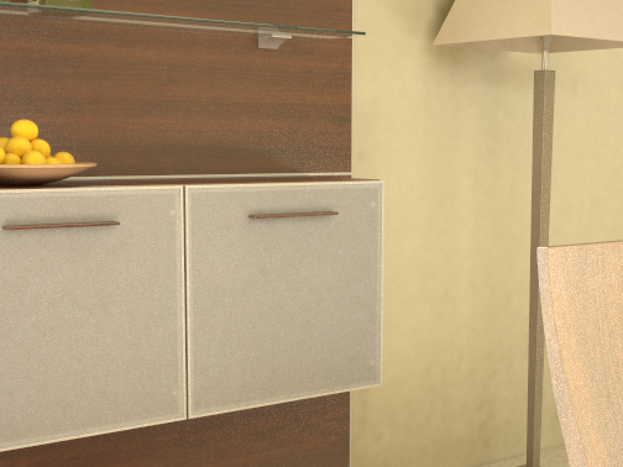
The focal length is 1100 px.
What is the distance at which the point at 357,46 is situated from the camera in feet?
11.0

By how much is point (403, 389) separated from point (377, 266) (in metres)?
0.75

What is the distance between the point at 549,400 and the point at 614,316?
2694 mm

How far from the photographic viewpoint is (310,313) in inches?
112

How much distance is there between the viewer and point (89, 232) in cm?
248

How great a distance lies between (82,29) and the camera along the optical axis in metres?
2.80

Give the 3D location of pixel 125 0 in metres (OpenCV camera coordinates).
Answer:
(-0.47, -0.59, 2.86)

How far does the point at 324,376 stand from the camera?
2.90 m

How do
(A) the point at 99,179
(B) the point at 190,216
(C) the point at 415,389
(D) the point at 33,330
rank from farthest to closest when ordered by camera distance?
(C) the point at 415,389 → (A) the point at 99,179 → (B) the point at 190,216 → (D) the point at 33,330

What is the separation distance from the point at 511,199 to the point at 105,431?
1826 mm

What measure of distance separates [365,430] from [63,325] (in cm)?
134

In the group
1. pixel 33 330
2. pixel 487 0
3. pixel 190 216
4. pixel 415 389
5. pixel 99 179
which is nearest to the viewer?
pixel 33 330

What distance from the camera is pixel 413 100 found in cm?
351

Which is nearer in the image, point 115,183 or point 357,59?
point 115,183

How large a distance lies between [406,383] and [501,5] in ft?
4.06

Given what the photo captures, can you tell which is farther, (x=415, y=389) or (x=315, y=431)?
(x=415, y=389)

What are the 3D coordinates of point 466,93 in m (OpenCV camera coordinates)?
(0.52, -0.46, 3.65)

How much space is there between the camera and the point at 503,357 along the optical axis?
3.85 meters

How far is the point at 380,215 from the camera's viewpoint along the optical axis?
2967mm

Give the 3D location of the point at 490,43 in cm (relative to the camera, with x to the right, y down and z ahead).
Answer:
(59, -62, 360)

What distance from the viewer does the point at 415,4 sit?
3.49 metres

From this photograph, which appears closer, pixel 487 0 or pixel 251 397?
pixel 251 397

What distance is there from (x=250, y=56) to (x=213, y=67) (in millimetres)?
126
